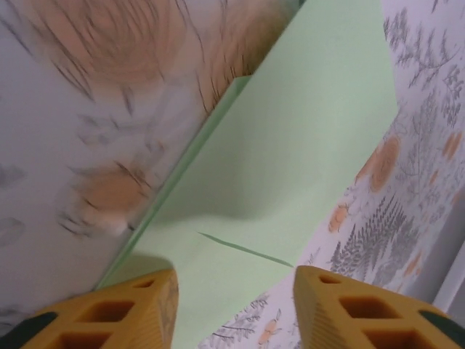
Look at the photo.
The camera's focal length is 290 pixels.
Input: how far from the paper at [315, 109] are the gripper tips right now
(a) 0.15 meters (b) 0.07 meters
Output: b
